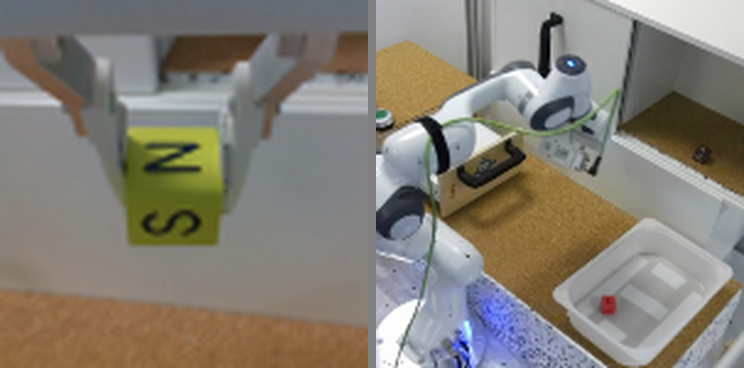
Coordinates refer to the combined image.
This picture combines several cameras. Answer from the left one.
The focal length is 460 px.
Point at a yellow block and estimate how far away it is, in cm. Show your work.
Pixel: (173, 190)
Edge pixels: (124, 185), (220, 185)
Size in the image = 220 - 124 = 96 px
True size ~ 3.7 cm
Depth = focal length * true size / size in the image = 460 * 3.7 / 96 = 17.7 cm
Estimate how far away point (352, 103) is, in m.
0.355
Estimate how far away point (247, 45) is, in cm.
43.6
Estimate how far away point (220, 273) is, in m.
0.470
